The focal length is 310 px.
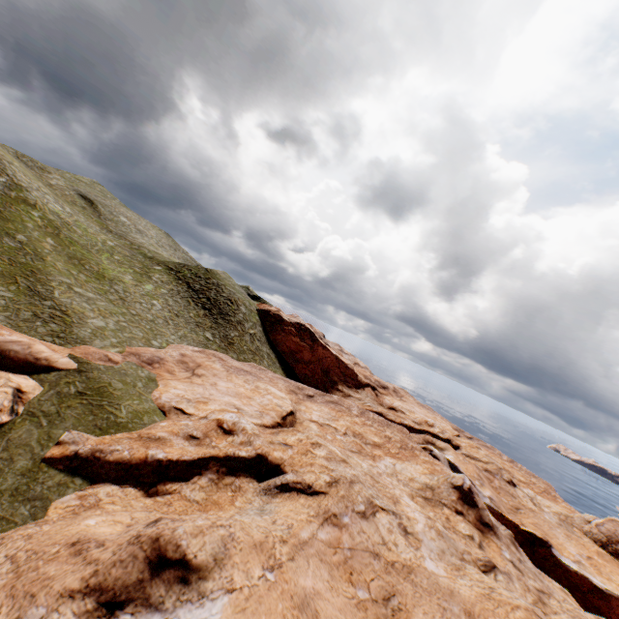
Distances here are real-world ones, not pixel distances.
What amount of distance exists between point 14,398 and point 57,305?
1110 centimetres

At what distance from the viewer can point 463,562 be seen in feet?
68.1

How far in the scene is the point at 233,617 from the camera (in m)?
10.2

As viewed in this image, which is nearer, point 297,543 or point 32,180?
point 297,543

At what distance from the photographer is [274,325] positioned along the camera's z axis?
185 ft

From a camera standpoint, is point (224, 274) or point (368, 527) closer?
point (368, 527)

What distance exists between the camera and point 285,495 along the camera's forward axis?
18.7 meters

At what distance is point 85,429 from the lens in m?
18.3

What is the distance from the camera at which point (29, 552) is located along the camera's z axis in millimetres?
11461

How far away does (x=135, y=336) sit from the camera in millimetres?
29766

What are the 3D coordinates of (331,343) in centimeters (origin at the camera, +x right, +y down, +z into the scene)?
(550, 867, 7819)

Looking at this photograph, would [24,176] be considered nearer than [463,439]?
Yes

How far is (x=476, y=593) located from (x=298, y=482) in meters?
11.5

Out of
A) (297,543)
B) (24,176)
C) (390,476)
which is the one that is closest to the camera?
(297,543)

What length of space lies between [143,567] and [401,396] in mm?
63784

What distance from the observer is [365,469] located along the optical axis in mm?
27625

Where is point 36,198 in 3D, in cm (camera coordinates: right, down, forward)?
(-3391, -1374, 3841)

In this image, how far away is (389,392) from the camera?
65.9m

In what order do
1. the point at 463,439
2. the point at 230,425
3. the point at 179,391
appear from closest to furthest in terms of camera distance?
the point at 230,425 → the point at 179,391 → the point at 463,439

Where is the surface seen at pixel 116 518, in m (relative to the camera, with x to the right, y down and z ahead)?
(-8.87, 9.63, 14.23)

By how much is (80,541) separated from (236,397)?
56.5ft

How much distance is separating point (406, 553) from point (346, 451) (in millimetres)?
12946

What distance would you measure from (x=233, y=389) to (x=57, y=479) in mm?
15458
